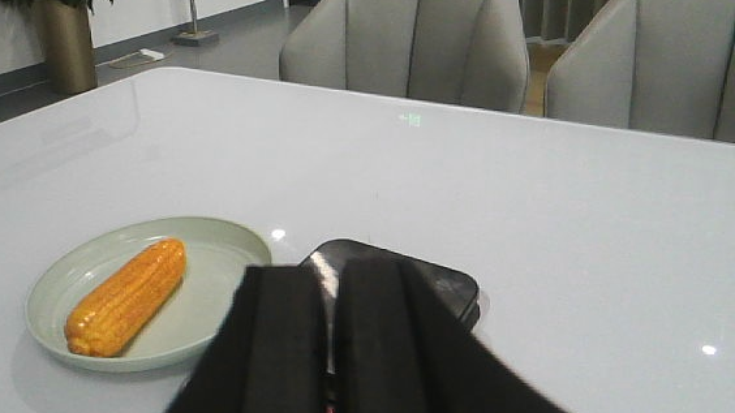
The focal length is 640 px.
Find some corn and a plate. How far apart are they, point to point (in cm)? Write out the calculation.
Corn: pixel (114, 312), depth: about 46.7 cm
Plate: pixel (220, 246), depth: about 59.5 cm
Gap in the image plane: about 6.3 cm
Depth gap = 59.5 - 46.7 = 12.8 cm
Total distance = sqrt(gap in the image plane^2 + depth gap^2) = sqrt(6.3^2 + 12.8^2) = 14.3 cm
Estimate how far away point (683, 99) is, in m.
1.052
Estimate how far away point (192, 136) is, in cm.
90.1
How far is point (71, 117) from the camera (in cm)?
100.2
